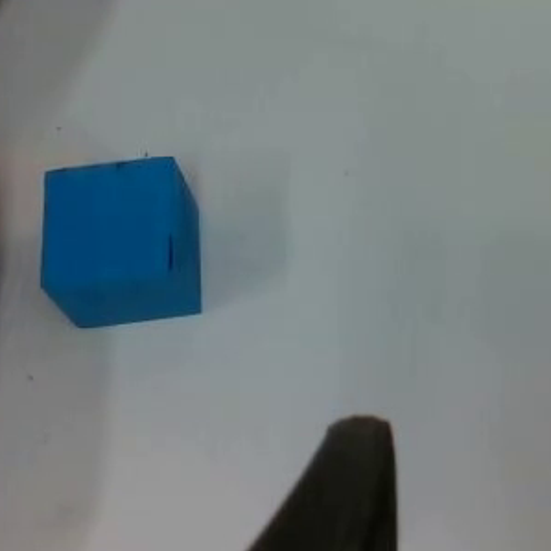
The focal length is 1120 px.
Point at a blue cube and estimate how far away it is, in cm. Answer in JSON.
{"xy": [120, 253], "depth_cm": 42.7}
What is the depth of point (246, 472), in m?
0.439
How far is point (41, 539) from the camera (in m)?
0.429
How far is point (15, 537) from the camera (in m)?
0.430
